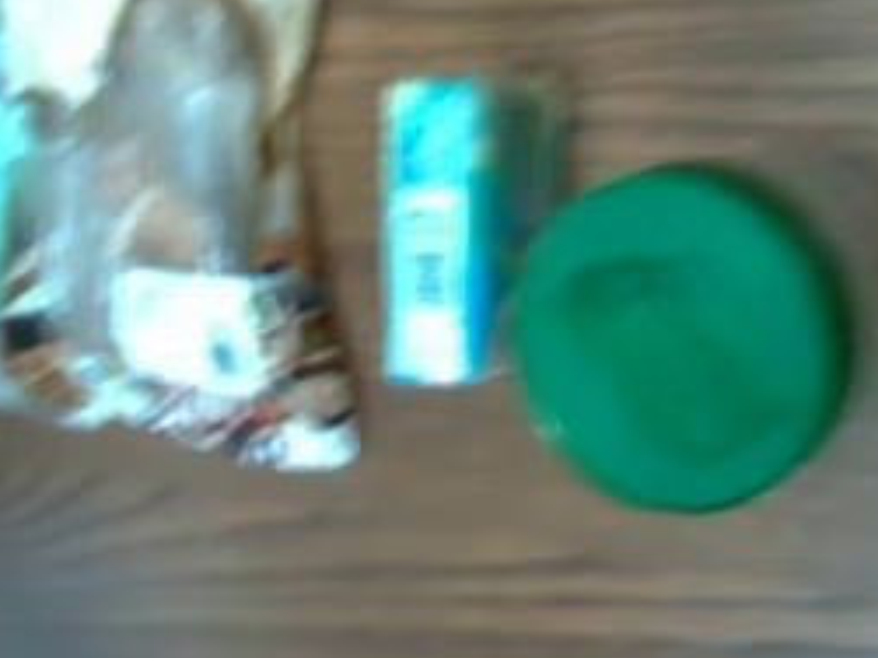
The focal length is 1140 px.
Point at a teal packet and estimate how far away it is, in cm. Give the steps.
Pixel: (470, 127)
Edges: (473, 78), (473, 379)
Size in the image = 379 - 78 = 301 px
Physical size ~ 7.3 cm
Depth = focal length * physical size / size in the image = 1140 * 7.3 / 301 = 27.6 cm
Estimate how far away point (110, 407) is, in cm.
39.1
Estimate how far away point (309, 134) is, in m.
0.361
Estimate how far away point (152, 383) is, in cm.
37.8
